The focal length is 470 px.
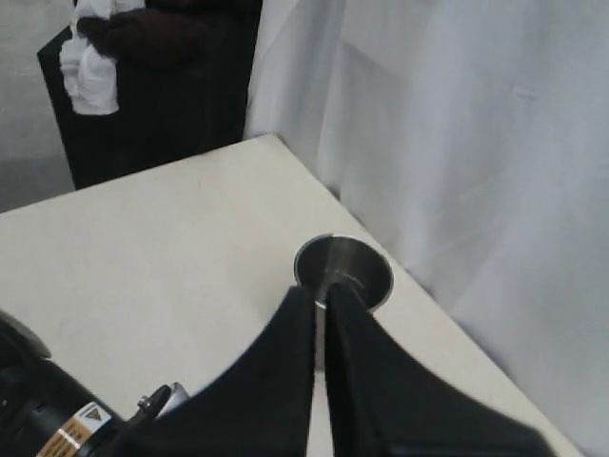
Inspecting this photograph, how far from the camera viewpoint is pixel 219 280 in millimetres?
538

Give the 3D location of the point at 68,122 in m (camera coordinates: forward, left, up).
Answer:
(0.678, 0.337, 0.126)

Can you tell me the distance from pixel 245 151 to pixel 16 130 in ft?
2.30

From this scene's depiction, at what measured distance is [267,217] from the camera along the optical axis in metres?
0.62

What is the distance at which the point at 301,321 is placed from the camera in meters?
0.09

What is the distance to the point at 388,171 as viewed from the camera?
21.82 inches

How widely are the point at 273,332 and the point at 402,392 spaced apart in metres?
0.03

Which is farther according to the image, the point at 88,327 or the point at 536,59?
the point at 88,327

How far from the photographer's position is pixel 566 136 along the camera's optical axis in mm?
372

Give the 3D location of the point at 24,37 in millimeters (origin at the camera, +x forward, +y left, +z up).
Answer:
(987, 582, 360)

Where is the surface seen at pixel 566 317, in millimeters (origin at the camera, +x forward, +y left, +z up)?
(433, -240, -98)

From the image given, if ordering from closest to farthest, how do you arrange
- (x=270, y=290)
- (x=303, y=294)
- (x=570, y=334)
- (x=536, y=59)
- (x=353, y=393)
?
(x=353, y=393)
(x=303, y=294)
(x=536, y=59)
(x=570, y=334)
(x=270, y=290)

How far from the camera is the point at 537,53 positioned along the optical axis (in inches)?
14.32

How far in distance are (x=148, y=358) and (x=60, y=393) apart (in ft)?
0.68

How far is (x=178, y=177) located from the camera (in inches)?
25.36

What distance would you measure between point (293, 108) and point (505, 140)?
328 millimetres

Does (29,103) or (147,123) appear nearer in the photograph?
(147,123)

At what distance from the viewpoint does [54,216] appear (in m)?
0.57

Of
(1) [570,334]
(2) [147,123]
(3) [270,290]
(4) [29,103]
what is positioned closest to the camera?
(1) [570,334]

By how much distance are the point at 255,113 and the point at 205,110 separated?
0.09 metres

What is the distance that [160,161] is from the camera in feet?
2.35

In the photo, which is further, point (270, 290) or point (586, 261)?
point (270, 290)

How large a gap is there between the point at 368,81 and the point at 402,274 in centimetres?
24.2
